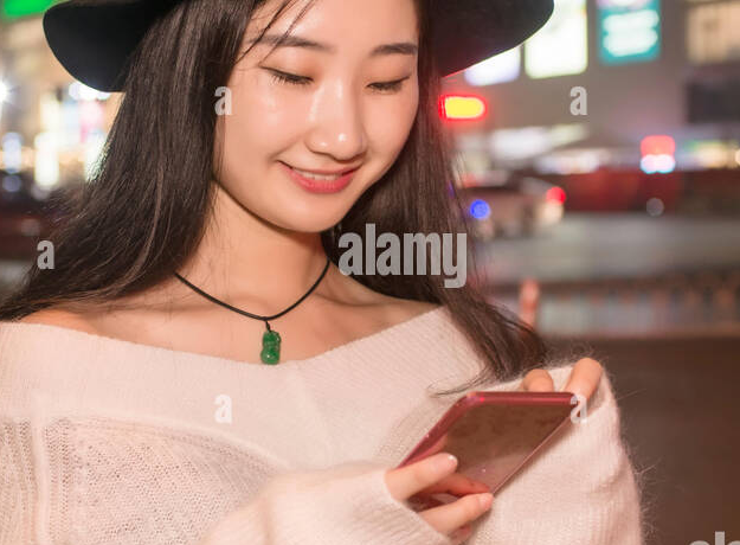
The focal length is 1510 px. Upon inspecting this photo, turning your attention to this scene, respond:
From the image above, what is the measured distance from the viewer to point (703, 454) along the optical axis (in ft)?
28.3

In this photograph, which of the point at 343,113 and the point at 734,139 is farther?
the point at 734,139

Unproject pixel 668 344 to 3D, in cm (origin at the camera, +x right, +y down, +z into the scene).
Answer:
(276, 66, 1389)

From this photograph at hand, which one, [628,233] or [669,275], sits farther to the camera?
[628,233]

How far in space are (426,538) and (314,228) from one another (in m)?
0.55

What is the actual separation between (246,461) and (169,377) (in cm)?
14

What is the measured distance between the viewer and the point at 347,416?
198 centimetres

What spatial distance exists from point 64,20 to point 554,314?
13986 mm

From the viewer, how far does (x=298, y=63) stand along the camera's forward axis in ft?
6.10

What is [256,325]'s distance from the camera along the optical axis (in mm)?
2061

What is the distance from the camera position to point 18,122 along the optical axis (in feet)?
258

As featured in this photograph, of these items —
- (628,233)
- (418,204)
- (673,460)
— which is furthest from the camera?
(628,233)

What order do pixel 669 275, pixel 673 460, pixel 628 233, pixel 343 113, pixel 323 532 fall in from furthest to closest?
pixel 628 233
pixel 669 275
pixel 673 460
pixel 343 113
pixel 323 532

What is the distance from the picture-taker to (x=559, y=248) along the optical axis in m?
27.0

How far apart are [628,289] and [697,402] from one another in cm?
753

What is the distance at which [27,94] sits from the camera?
78976 mm

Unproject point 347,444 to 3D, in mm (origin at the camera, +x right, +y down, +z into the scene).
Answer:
(-29, 223, 1946)

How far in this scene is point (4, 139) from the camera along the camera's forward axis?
69.7 meters

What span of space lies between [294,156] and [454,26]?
0.50 metres

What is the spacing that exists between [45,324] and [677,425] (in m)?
8.12

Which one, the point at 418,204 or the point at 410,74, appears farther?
the point at 418,204

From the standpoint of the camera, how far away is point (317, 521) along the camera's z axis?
4.89 feet

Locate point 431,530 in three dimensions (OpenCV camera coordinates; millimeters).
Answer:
(62, 257, 1501)
